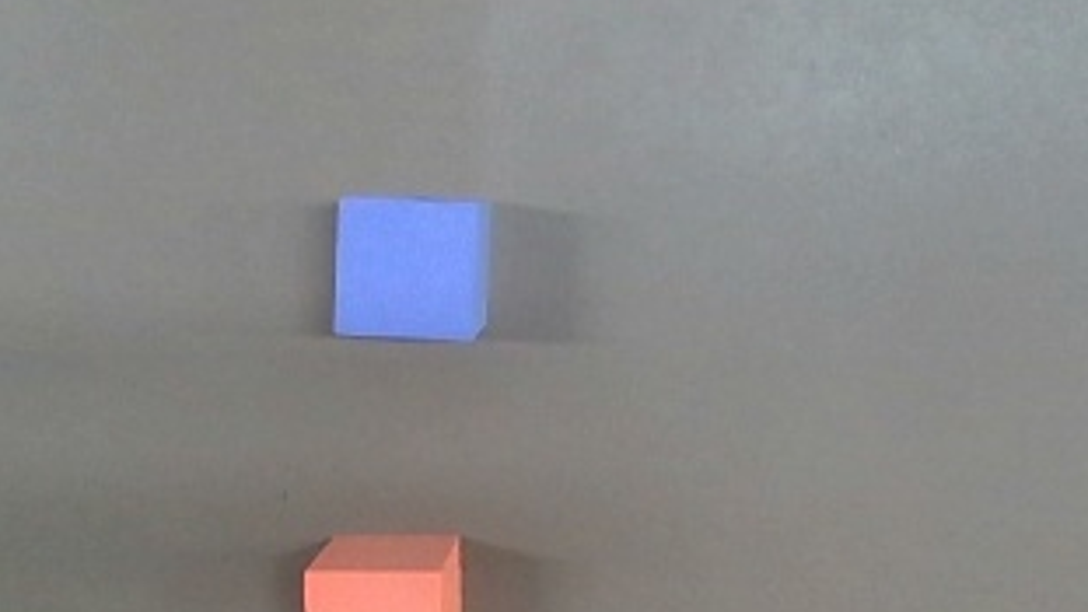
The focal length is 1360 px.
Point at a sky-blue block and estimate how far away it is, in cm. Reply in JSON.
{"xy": [407, 257], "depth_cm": 58.3}
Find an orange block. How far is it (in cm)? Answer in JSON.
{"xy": [383, 592], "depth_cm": 60.1}
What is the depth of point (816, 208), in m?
0.64
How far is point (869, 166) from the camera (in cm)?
63.5
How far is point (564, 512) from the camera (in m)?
0.66
